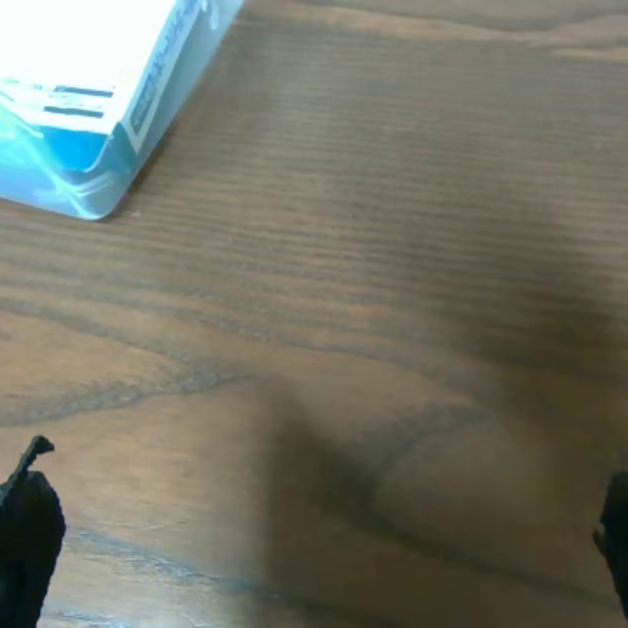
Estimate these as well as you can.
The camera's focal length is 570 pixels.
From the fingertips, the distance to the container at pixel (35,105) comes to 0.195 m.
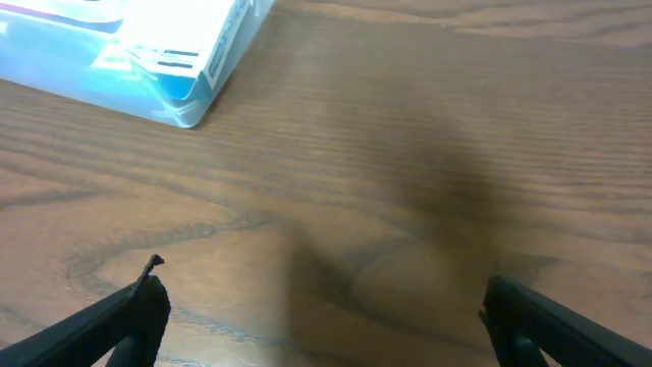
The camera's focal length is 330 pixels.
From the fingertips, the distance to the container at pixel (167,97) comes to 0.166 m.
